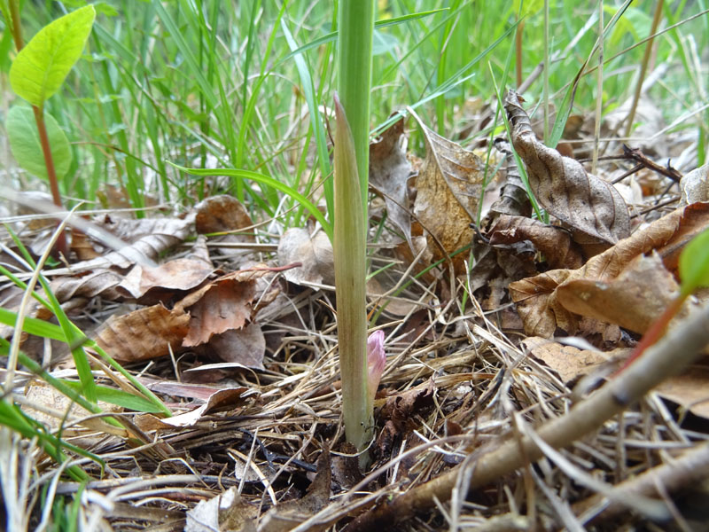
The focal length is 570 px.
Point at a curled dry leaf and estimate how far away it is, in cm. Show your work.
Location: (185, 320)
Edge pixels: (104, 348), (272, 270)
Span in the image = sqrt((272 - 104)^2 + (348 - 270)^2) = 185 px
True span ≈ 6.2 cm
Depth = focal length * true span / span in the image = 570 * 6.2 / 185 = 19.1 cm
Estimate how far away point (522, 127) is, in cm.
17.7
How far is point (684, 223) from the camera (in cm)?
14.8
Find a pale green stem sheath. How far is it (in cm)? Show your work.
Location: (351, 283)
Edge pixels: (335, 94), (359, 448)
Span in the image = sqrt((359 - 335)^2 + (448 - 94)^2) = 355 px
True span ≈ 8.5 cm
Depth = focal length * true span / span in the image = 570 * 8.5 / 355 = 13.6 cm
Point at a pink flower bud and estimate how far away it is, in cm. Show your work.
Location: (375, 362)
Edge pixels: (372, 402), (377, 331)
Span in the image = sqrt((377 - 372)^2 + (402 - 331)^2) = 71 px
True span ≈ 2.0 cm
Depth = focal length * true span / span in the image = 570 * 2.0 / 71 = 16.1 cm
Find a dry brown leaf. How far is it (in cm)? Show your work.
Location: (567, 186)
Edge pixels: (505, 97), (617, 239)
Span in the image = sqrt((617 - 505)^2 + (239 - 97)^2) = 181 px
True span ≈ 5.5 cm
Depth = focal length * true span / span in the image = 570 * 5.5 / 181 = 17.3 cm
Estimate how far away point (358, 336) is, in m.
0.141
